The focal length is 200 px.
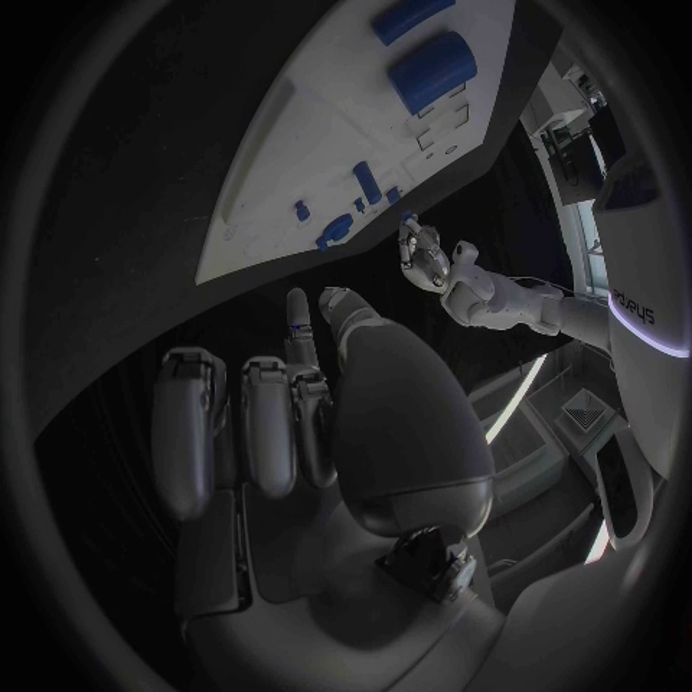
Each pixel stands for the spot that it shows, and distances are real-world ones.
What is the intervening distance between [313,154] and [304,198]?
5.3 centimetres

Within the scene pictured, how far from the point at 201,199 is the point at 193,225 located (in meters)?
0.026

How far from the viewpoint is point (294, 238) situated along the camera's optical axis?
0.279m

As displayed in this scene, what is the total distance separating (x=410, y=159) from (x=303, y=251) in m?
0.229

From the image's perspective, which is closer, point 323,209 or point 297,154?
point 297,154

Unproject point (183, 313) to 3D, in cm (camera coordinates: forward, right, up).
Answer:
(23.8, -23.9, 3.9)

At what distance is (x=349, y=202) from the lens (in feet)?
0.868

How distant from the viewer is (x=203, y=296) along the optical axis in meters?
0.246

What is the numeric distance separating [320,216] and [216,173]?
0.169 metres

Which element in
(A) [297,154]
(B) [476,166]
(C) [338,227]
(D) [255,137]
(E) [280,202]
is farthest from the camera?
(B) [476,166]

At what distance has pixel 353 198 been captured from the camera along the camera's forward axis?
0.843 ft

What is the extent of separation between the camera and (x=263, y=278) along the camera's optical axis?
0.360m

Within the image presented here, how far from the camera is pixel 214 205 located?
127mm

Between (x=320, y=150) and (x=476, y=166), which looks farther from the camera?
(x=476, y=166)

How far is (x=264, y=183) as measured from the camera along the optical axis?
0.391ft

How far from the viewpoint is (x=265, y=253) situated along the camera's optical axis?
261 millimetres

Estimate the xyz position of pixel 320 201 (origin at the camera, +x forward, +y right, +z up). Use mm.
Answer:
(200, -23, 133)

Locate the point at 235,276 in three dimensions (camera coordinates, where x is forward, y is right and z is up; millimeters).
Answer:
(271, -165, 87)

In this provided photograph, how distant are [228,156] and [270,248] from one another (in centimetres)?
16.2

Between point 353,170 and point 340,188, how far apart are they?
0.030 m

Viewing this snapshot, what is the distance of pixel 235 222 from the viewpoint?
0.136 metres

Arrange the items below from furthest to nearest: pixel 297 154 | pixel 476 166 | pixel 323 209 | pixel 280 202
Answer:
pixel 476 166 > pixel 323 209 > pixel 280 202 > pixel 297 154

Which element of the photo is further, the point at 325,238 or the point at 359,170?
the point at 325,238
